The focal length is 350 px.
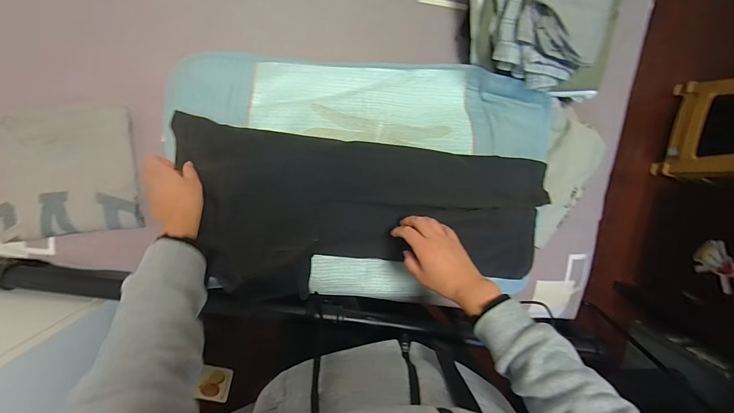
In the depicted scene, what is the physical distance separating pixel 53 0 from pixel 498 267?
891mm

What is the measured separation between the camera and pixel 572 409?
359 millimetres

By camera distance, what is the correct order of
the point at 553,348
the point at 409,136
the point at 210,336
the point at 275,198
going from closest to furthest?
the point at 553,348, the point at 275,198, the point at 409,136, the point at 210,336

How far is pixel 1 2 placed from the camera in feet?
1.842

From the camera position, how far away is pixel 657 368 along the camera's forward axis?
120.1cm

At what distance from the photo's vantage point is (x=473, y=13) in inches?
24.58

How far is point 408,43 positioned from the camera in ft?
2.348

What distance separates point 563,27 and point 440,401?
54.6 centimetres

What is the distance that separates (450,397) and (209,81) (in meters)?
0.628

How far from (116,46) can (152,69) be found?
6.7 centimetres

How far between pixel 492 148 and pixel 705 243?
1.142 metres

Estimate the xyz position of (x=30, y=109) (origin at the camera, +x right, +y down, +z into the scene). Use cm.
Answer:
(-57.4, -16.6, 58.3)

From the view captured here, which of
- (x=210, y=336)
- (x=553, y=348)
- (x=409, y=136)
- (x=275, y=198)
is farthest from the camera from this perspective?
(x=210, y=336)

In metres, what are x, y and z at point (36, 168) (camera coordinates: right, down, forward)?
(-0.579, -0.067, 0.599)

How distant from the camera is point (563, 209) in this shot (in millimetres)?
740

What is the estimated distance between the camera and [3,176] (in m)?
0.599

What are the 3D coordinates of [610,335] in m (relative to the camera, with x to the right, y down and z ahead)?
(0.984, 0.522, 1.447)

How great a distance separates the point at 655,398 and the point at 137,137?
5.683ft

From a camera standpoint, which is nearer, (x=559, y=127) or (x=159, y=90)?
(x=159, y=90)

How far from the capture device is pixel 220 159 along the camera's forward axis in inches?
23.11

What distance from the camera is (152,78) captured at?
2.058 ft

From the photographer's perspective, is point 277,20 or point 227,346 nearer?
point 277,20

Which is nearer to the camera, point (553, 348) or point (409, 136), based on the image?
point (553, 348)
